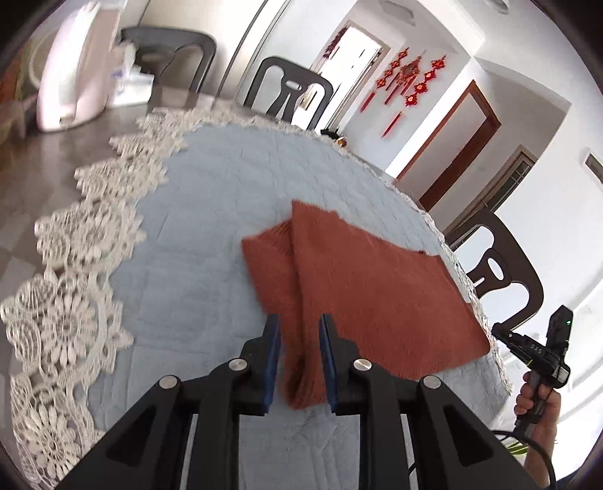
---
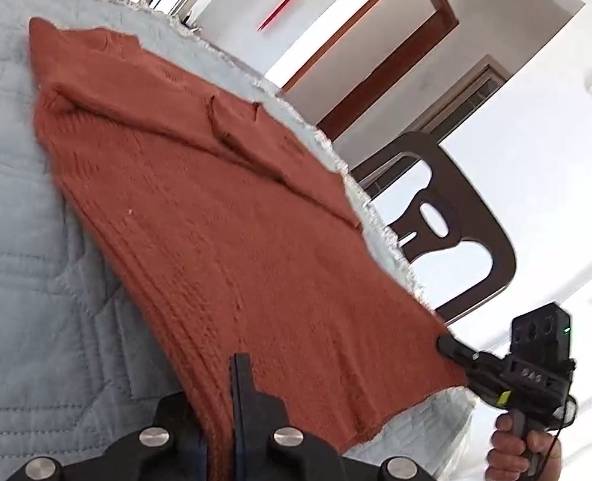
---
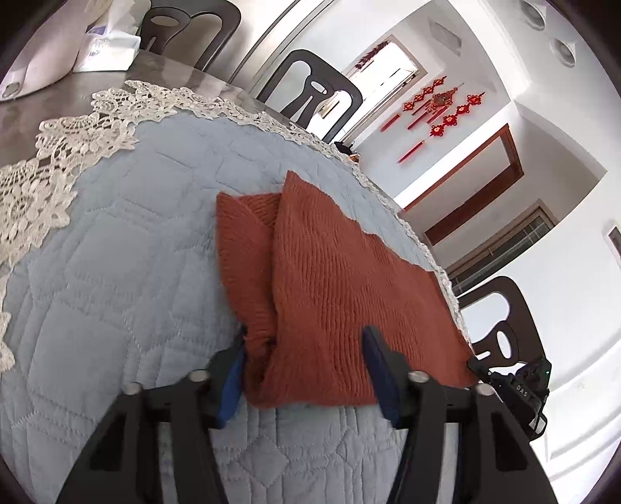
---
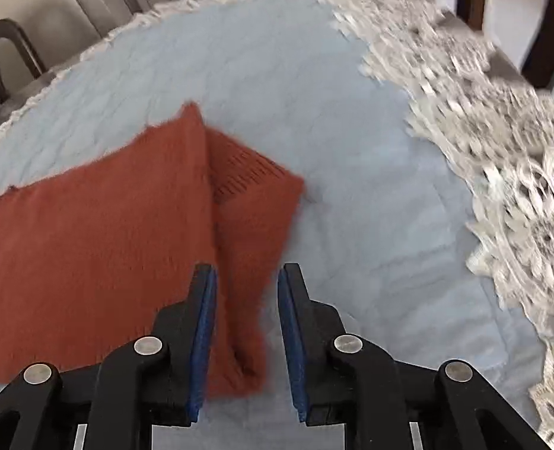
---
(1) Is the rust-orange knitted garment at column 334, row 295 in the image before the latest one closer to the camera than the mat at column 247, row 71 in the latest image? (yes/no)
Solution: Yes
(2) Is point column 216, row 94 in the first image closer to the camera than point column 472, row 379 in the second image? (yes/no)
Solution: No
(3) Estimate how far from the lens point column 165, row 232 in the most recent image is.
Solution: 204 millimeters
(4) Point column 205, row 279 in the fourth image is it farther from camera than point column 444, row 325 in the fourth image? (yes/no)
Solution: No
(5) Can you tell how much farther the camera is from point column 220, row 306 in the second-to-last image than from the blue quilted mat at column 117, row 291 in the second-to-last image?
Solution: 37 millimeters
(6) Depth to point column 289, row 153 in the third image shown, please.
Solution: 297 millimeters
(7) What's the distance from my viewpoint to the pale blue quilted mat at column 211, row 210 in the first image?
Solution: 206 millimeters
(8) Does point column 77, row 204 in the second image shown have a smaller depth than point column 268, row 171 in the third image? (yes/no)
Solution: Yes
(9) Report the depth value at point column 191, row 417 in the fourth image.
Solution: 69 millimeters
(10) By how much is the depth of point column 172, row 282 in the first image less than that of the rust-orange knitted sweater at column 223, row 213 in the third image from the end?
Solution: 81 millimeters
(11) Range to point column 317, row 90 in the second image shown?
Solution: 2881 millimeters
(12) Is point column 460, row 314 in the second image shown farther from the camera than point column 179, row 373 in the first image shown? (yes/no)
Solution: Yes
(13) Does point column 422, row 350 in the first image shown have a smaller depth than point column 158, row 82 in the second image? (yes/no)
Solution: Yes
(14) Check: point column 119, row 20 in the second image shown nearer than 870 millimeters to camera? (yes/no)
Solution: Yes
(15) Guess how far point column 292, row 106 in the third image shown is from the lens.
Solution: 849 millimeters
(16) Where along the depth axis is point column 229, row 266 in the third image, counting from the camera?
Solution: 130 millimeters
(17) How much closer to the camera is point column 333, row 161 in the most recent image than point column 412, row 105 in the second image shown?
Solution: 2719 millimeters
